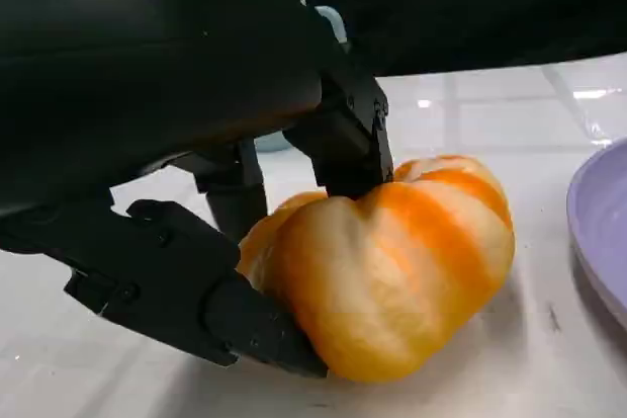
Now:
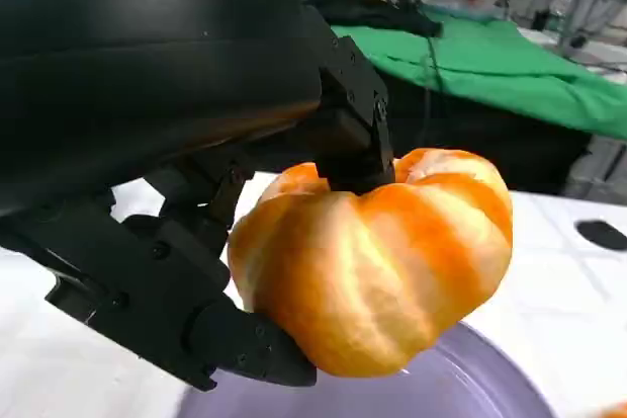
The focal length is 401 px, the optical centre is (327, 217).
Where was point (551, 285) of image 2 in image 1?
out of view
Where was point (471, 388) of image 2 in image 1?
out of view
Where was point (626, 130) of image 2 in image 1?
out of view
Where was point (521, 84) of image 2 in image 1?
out of view
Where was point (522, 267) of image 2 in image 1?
out of view
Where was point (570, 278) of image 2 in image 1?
out of view
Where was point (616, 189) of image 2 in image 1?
out of view
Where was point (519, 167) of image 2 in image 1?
out of view
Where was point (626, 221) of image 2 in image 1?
out of view
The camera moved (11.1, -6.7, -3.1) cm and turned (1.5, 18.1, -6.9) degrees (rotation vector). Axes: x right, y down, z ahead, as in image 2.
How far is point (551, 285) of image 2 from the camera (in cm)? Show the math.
In image 1: out of view, so can't triangulate
Depth by eye ~ 35.4 cm
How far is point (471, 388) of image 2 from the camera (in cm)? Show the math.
In image 1: out of view, so can't triangulate
Depth by eye ~ 24.4 cm
